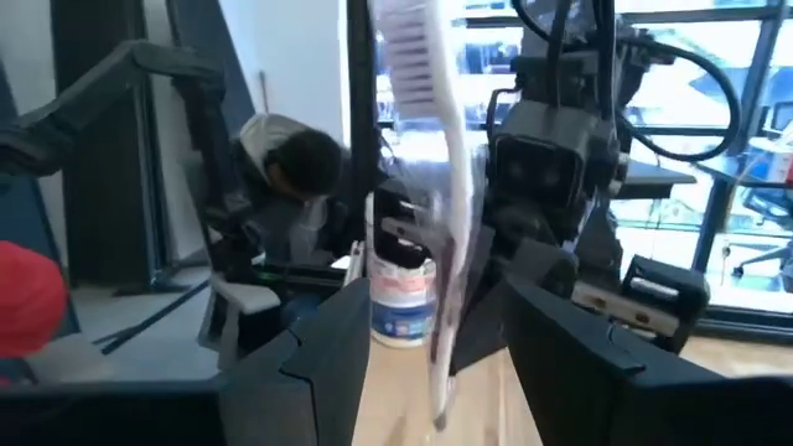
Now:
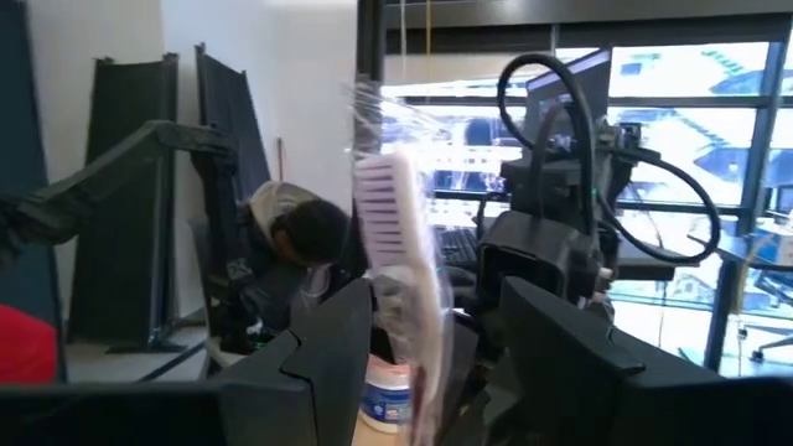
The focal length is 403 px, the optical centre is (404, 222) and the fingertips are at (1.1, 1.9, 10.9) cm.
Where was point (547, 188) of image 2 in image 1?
[564, 77]
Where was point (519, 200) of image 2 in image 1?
[534, 91]
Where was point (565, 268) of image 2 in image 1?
[584, 153]
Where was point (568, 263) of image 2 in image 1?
[587, 148]
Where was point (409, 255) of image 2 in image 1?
[442, 107]
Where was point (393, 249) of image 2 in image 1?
[424, 98]
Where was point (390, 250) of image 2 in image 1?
[421, 99]
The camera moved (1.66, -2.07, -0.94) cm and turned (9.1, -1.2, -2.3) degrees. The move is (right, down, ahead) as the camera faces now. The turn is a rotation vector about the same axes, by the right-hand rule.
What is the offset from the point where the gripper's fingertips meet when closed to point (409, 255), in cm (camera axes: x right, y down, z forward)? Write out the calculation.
Match in image 1: (442, 107)
Lens distortion: small
Without the rotation = (442, 107) rotated by (-9.1, 1.2, 2.3) degrees = (452, 175)
Parallax in y = 175 - 255 = -80 px
Pixels from centre = 175 - 222 = -47 px
Depth = (focal length * move down - pixels from centre * move ahead) / parallax = (403 * (-2.07) - (-47) * (-0.94)) / (-80) = (-834.21 - 44.18) / (-80) = -878.39 / (-80) = 11.0 cm
Right of the camera = (x - centre x) * depth / focal length = (409 - 404) * 11.0 / 403 = 0.1 cm
Down from the camera = (y - centre y) * depth / focal length = (255 - 222) * 11.0 / 403 = 0.9 cm
From the fingertips = (right, down, depth) - fingertips = (0.1, 0.9, 11.0) - (1.1, 1.9, 10.9) = (-1.0, -1.0, 0.1) cm
Between the fingers? yes
